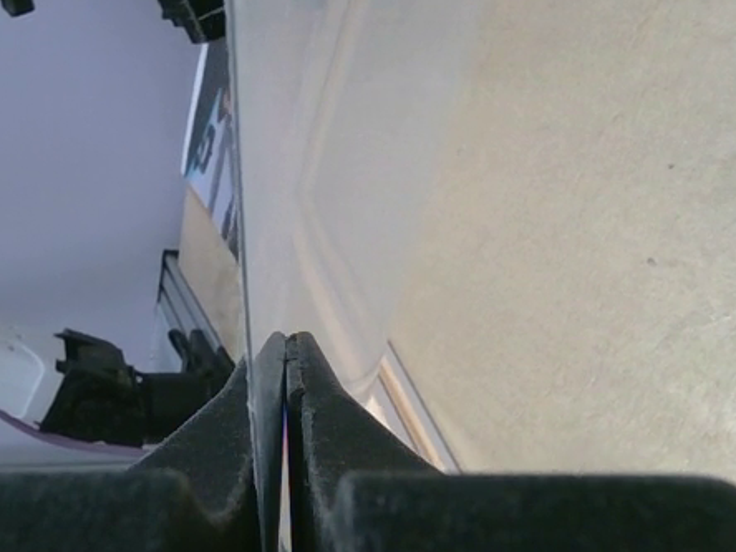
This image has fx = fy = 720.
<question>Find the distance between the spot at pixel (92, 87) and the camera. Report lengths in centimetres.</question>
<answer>Depth: 75.5 cm.</answer>
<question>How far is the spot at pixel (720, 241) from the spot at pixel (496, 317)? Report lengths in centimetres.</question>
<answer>Just about 10.3 cm.</answer>
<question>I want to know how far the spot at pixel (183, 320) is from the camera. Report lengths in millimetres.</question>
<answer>That's 771 mm.</answer>
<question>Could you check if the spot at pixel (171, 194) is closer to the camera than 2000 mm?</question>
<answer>yes</answer>
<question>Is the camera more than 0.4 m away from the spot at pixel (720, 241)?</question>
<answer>no</answer>
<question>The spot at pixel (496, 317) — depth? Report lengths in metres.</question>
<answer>0.301 m from the camera.</answer>
